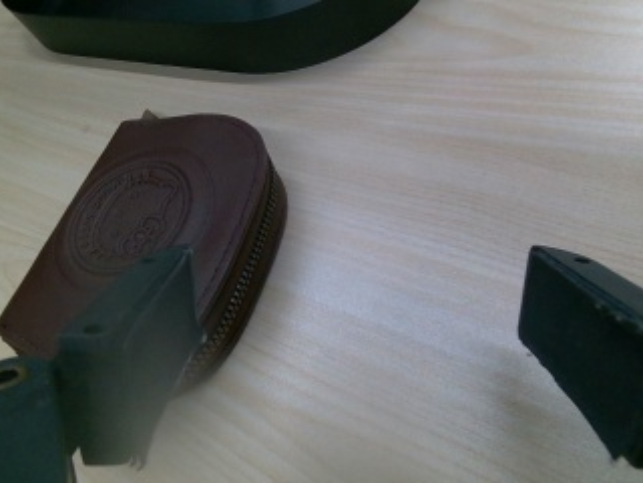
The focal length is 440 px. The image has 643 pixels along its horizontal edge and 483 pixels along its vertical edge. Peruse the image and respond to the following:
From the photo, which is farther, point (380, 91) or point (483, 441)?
point (380, 91)

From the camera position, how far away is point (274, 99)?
20.6cm

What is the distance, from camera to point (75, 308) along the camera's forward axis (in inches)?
5.51

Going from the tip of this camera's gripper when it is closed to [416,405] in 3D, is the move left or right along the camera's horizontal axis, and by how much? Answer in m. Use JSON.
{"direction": "right", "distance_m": 0.020}

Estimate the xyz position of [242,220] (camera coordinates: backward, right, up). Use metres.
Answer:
(-0.142, -0.026, 0.007)

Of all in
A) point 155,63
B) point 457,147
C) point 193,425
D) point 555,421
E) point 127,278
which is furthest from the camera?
point 155,63

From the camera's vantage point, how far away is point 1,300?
0.625ft

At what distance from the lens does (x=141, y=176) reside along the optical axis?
0.166 meters

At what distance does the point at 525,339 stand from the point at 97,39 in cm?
26.8

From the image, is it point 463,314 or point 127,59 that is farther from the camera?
point 127,59

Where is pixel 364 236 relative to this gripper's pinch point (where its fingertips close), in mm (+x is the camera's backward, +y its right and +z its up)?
(-47, 8, 8)

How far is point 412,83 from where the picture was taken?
0.188 metres

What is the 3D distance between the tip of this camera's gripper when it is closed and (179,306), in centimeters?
4.5

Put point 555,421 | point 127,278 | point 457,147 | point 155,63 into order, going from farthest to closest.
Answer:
1. point 155,63
2. point 457,147
3. point 555,421
4. point 127,278

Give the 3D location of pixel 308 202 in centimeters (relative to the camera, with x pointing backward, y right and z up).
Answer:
(-17.3, -0.5, 1.5)

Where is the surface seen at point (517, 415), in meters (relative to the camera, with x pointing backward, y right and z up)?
(-0.120, 0.054, -0.048)

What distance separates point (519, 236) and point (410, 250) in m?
0.036

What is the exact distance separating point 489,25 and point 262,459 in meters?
0.195

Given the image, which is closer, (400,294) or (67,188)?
(400,294)

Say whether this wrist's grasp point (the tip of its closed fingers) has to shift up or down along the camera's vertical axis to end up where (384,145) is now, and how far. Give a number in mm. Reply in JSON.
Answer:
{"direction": "up", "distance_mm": 45}

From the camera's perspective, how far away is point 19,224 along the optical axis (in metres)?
0.212

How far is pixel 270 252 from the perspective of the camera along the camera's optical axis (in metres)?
0.158

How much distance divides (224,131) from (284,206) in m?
0.036

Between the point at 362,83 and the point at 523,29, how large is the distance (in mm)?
71

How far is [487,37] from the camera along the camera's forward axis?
0.620 feet

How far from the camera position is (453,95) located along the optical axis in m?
0.179

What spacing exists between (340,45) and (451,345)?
0.475 feet
